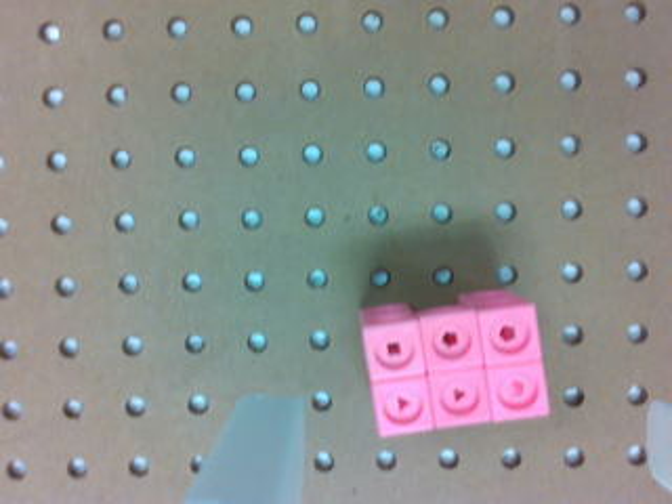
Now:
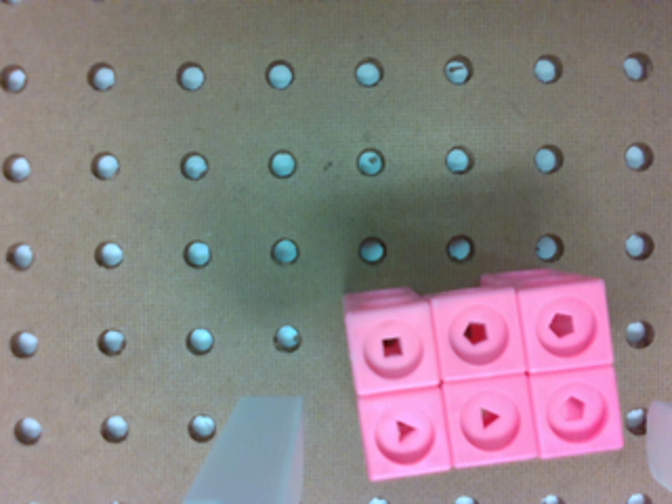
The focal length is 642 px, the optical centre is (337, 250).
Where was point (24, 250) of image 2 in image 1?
[130, 280]
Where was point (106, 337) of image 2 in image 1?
[190, 339]
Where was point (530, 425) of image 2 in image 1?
[486, 399]
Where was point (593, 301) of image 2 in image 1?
[527, 318]
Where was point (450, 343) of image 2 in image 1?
[432, 346]
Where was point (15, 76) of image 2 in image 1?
[121, 156]
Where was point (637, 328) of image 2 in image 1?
[572, 330]
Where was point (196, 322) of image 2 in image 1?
[254, 329]
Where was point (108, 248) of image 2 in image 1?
[190, 277]
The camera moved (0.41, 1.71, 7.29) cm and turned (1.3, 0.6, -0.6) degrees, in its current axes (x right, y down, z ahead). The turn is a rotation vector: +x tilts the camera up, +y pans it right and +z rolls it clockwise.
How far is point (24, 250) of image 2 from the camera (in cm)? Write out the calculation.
Same point in image 1: (130, 280)
Lens distortion: small
Without the rotation = (130, 280) rotated by (-1.3, -0.6, 0.6) degrees = (122, 293)
Shift in x = 122 − 24 = 98 px
Pixels from centre = 122 − 337 = -215 px
Depth = (focal length × move right − pixels from centre × move ahead) / shift = (642 × 0.41 − (-215) × 7.29) / 98 = (263.22 − (-1567.35)) / 98 = 1830.57 / 98 = 18.7 cm
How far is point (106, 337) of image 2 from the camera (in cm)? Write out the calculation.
Same point in image 1: (190, 339)
Lens distortion: small
Without the rotation = (190, 339) rotated by (-1.3, -0.6, 0.6) degrees = (181, 353)
Shift in x = 181 − 106 = 75 px
Pixels from centre = 181 − 337 = -156 px
Depth = (focal length × move right − pixels from centre × move ahead) / shift = (642 × 0.41 − (-156) × 7.29) / 75 = (263.22 − (-1137.24)) / 75 = 1400.46 / 75 = 18.7 cm
